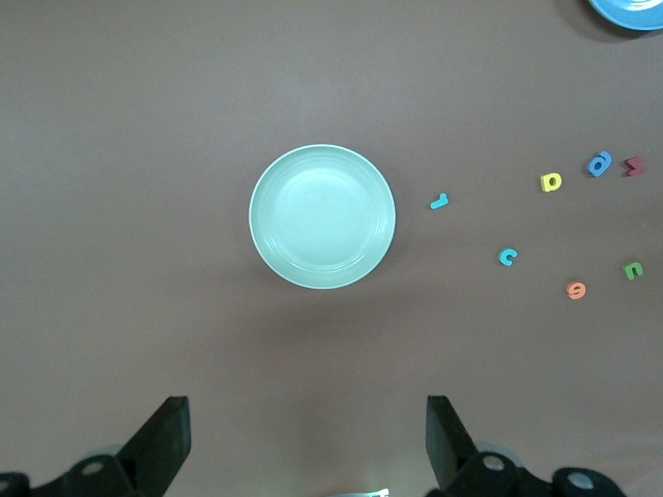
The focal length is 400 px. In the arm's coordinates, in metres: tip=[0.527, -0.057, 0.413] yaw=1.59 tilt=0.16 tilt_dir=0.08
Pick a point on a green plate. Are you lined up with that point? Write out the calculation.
Green plate: pixel (321, 211)
Spot straight below the gripper: (324, 226)
Gap right in the image ≈ -0.004 m
Gap up in the image ≈ 0.020 m
Image right, in the arm's axes = (cos(yaw), sin(yaw)) = (cos(1.59), sin(1.59)) = (-0.019, 1.000)
Image up, in the arm's axes = (-sin(yaw), cos(yaw)) = (-1.000, -0.019)
Move = gap right * image right + gap up * image up = -0.004 * (-0.019, 1.000) + 0.020 * (-1.000, -0.019) = (-0.020, -0.004) m
New position = tip + move = (0.527, -0.057) + (-0.020, -0.004) = (0.507, -0.061) m
Length of the move = sqrt((-0.020)^2 + (-0.004)^2) = 0.02040 m
Lined up (within 0.02 m)? 0.02040 >= 0.02, so no
